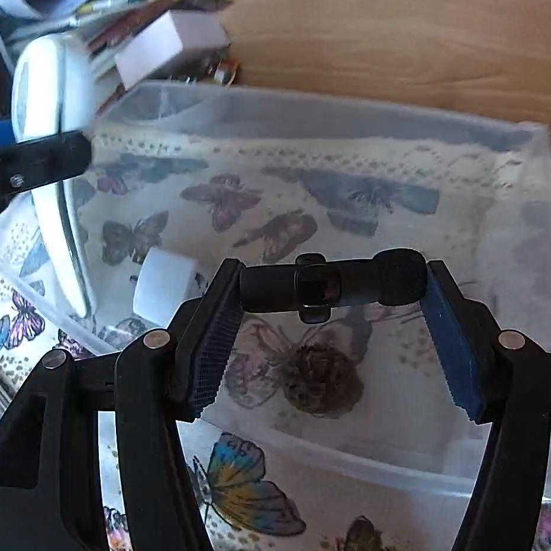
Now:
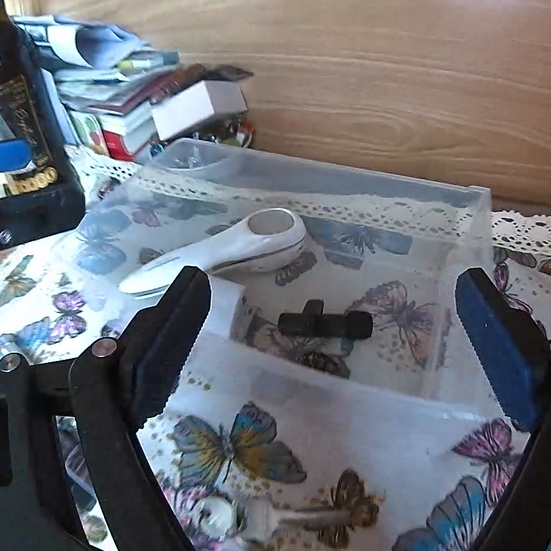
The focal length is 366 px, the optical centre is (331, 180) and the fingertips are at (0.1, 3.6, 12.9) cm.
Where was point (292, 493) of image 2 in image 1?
[287, 547]
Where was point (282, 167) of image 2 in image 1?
[272, 108]
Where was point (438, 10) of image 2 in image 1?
out of view
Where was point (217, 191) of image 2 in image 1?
[193, 144]
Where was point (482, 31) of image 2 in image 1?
out of view
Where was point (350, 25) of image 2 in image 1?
out of view
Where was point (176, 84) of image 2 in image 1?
[138, 22]
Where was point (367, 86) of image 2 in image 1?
[372, 4]
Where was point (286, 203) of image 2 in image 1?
[278, 153]
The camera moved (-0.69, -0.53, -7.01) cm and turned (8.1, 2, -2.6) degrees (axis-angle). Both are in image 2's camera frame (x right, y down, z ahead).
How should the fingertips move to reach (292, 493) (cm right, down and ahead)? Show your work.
Match in image 1: (287, 547)
Lens distortion: too large to triangulate
Estimated depth ≈ 13.7 cm
Right of the camera ≈ -2.0 cm
Down from the camera ≈ 16.3 cm
Offset = (right, down, depth) - fingertips = (-2.0, 16.3, 13.7) - (0.1, 3.6, 12.9) = (-2.1, 12.7, 0.8) cm
Between the fingers? no
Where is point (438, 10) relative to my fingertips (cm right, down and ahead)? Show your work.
Match in image 1: out of view, so can't triangulate
Estimated depth ≈ 28.7 cm
Right of the camera ≈ 9.3 cm
Down from the camera ≈ -14.8 cm
Offset = (right, down, depth) - fingertips = (9.3, -14.8, 28.7) - (0.1, 3.6, 12.9) = (9.2, -18.4, 15.8) cm
Between the fingers? no
